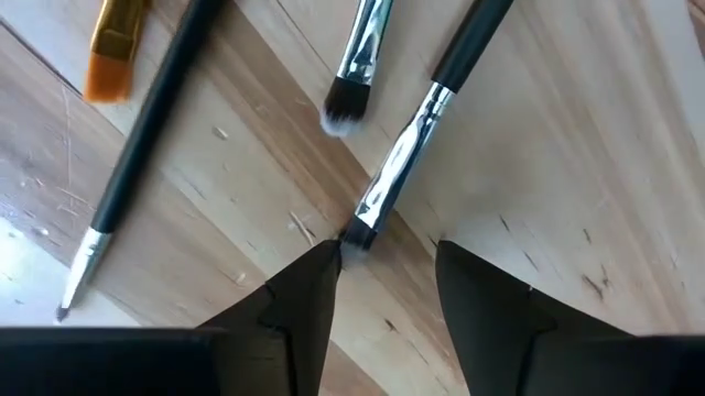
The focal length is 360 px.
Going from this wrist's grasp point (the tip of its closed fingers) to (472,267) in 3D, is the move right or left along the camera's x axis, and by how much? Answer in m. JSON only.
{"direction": "right", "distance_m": 0.018}

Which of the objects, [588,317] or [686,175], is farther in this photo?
[686,175]

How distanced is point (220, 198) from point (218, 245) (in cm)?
1.4

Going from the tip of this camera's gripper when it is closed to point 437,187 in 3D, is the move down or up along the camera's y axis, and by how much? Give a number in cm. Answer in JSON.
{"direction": "up", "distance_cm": 2.3}

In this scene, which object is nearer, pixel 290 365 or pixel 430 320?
pixel 290 365

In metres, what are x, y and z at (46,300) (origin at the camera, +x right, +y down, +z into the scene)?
(-0.090, 0.029, 0.103)

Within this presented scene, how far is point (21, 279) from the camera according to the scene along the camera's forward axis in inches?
3.94

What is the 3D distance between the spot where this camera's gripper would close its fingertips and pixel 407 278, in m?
0.008

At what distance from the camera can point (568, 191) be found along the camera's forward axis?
0.097 m

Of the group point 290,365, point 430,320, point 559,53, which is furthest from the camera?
point 430,320

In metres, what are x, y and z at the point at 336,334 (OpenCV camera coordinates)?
(-0.006, 0.042, 0.112)

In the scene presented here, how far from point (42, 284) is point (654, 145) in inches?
6.81

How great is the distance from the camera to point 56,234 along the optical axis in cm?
9.5

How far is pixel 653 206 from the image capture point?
10.0 centimetres

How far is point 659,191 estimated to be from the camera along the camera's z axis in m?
0.098

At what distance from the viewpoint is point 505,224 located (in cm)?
10.0

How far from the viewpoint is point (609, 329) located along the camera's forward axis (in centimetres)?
5.8

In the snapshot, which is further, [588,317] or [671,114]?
[671,114]

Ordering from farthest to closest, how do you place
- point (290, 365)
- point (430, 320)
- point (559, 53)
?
point (430, 320)
point (559, 53)
point (290, 365)

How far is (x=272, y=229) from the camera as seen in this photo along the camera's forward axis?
97 millimetres

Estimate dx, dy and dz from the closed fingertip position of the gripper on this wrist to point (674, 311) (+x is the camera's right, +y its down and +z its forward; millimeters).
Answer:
(94, 17, 5)

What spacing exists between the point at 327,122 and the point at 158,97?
0.040m

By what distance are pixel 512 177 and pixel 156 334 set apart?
0.088 metres

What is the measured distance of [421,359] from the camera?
11.7cm

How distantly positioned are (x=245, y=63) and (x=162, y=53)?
0.060ft

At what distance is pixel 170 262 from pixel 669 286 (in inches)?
5.96

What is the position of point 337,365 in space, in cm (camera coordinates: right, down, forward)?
(-0.6, 5.4, 11.7)
